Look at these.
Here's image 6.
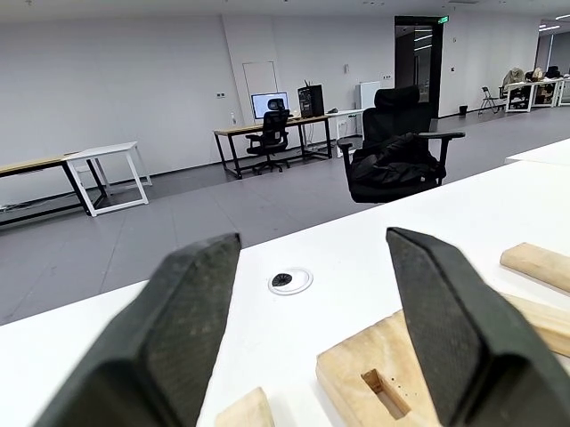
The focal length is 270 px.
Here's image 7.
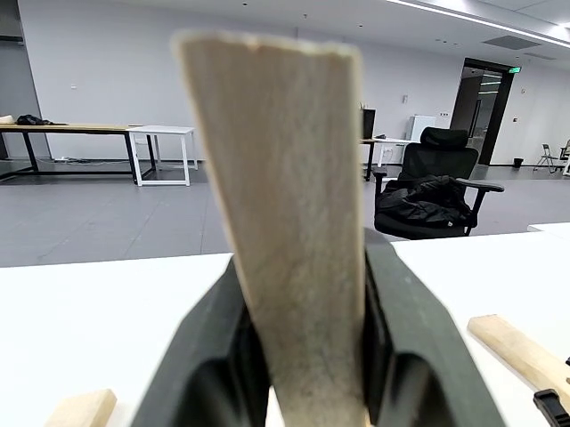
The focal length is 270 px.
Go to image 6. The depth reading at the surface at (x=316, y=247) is 46.3cm.
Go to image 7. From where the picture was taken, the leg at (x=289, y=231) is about 5.4cm away.
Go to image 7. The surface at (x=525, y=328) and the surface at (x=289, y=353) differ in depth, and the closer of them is the surface at (x=289, y=353).
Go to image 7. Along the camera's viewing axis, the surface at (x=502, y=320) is 33.6cm out.
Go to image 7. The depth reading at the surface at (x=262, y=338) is 6.1cm.
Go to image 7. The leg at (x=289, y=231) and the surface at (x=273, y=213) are 0.5cm apart.
